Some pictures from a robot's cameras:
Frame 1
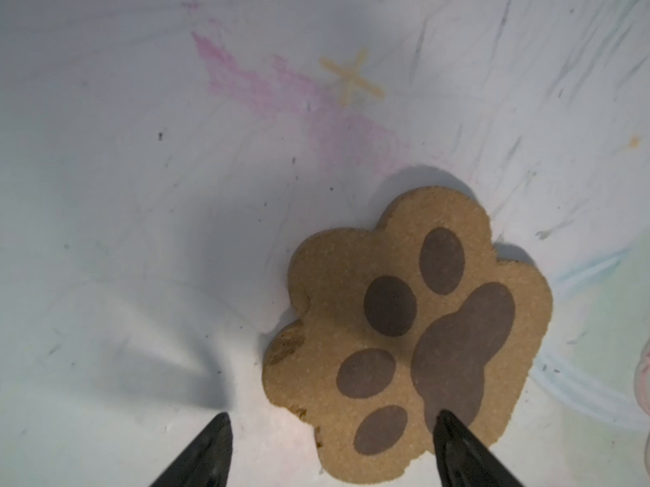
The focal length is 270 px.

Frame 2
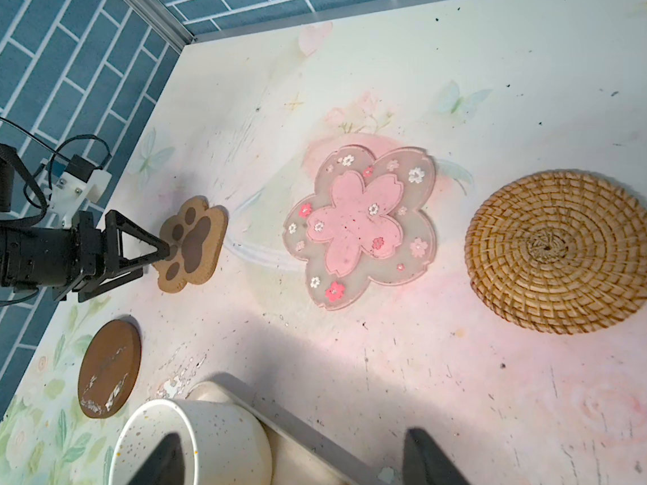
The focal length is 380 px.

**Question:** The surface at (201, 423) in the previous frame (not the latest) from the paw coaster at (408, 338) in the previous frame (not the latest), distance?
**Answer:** I get 8.4 centimeters.

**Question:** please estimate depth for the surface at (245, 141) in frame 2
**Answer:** It's 48.6 centimeters away.

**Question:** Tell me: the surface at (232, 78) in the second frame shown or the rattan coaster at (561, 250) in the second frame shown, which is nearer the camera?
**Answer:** Pretty sure it's the rattan coaster at (561, 250) in the second frame shown.

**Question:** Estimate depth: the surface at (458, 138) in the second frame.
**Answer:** 34.3 centimeters from the camera.

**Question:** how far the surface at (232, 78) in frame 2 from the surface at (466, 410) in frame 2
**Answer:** I'd say 49.1 centimeters.

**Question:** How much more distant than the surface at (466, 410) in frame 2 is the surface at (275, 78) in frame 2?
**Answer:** The surface at (275, 78) in frame 2 sits 22.6 centimeters further back.

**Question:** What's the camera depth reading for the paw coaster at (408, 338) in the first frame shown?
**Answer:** The paw coaster at (408, 338) in the first frame shown sits about 10.8 centimeters away.

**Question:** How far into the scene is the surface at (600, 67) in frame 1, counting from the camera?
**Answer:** Around 11.3 centimeters.

